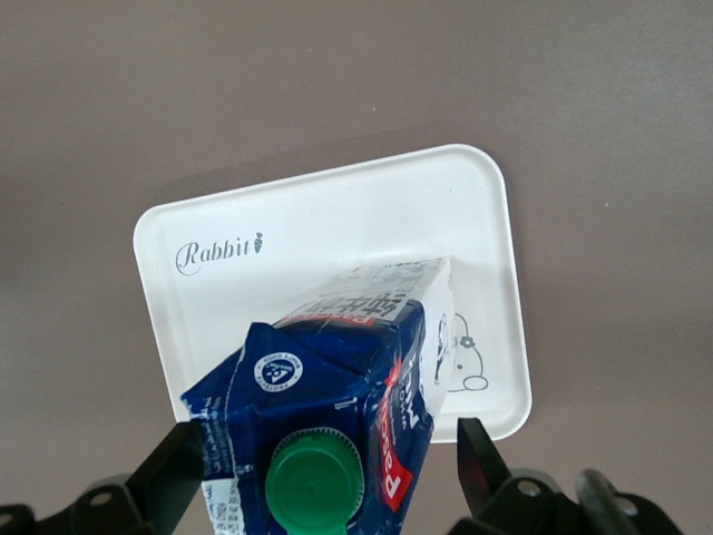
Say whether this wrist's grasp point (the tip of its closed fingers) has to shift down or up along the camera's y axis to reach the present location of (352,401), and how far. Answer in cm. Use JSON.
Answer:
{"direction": "up", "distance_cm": 1.9}

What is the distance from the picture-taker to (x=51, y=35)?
0.363m

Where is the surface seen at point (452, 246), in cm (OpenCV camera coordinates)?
(6.7, -1.6, 31.0)

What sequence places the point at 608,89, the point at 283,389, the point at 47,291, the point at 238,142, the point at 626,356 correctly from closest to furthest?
the point at 283,389
the point at 608,89
the point at 626,356
the point at 238,142
the point at 47,291

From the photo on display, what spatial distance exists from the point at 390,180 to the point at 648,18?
0.613 feet

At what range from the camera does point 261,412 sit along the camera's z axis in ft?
0.443

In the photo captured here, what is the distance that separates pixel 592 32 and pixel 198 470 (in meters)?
0.324

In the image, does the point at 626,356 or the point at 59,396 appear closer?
the point at 626,356

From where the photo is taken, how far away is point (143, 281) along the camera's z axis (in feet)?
1.213

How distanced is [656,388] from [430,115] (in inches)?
9.77

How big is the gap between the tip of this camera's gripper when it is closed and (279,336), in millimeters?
40

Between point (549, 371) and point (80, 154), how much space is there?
16.81 inches

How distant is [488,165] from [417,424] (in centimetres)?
18.9

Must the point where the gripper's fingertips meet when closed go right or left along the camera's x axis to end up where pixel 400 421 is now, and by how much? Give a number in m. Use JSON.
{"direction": "right", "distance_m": 0.026}

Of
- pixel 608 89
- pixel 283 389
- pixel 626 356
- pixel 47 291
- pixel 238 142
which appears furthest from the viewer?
pixel 47 291

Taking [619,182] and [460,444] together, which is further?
[619,182]

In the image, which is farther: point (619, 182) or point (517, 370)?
point (517, 370)

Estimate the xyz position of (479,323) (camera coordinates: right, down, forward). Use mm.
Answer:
(88, 40, 315)

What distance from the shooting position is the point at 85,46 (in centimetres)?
35.8

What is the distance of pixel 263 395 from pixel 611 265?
0.257 m

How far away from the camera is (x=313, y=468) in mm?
125

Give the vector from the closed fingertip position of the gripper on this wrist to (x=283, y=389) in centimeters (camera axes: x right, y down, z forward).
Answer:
(-1.4, -2.1, -2.3)

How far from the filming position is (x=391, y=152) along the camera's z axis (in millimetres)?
313

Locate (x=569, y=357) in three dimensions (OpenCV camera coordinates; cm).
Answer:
(15.2, 6.3, 30.9)

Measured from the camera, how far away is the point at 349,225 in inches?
12.78

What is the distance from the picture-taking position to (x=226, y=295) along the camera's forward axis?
0.358 meters

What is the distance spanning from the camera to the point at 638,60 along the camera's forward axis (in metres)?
0.269
